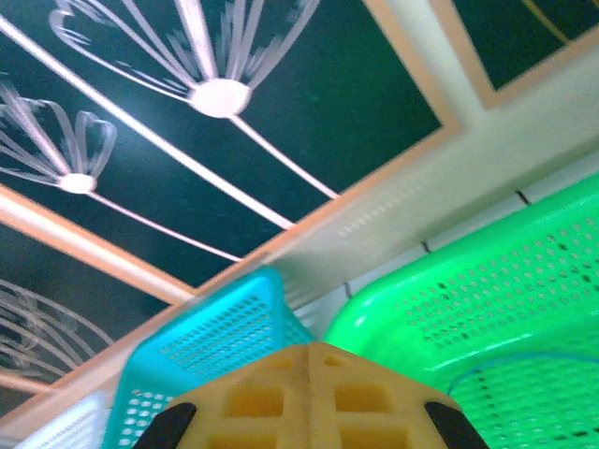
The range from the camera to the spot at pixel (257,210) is 14 in.
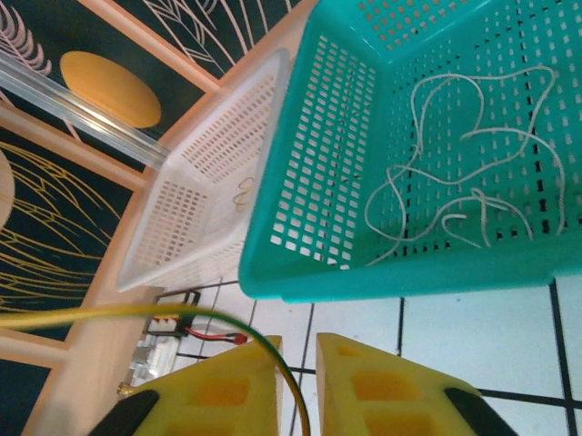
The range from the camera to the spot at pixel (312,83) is 14 in.
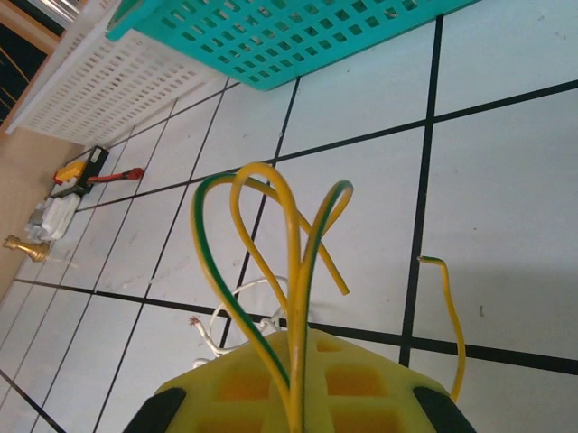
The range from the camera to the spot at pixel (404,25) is 8 in.
